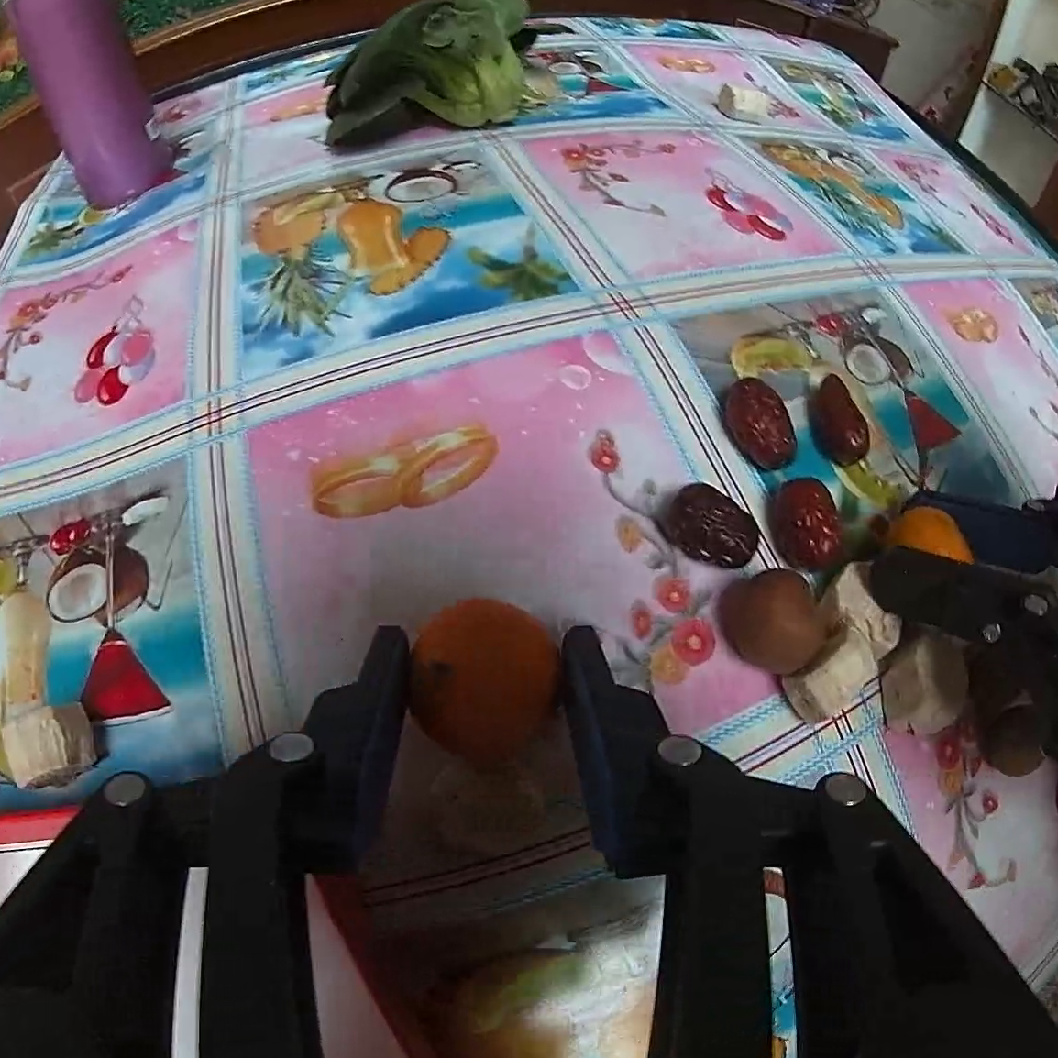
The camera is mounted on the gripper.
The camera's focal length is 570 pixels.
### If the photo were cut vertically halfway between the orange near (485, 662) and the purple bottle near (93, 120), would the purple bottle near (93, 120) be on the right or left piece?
Left

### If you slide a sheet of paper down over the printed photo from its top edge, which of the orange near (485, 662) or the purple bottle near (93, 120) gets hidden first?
The purple bottle

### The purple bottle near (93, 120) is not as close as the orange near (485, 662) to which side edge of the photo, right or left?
Right

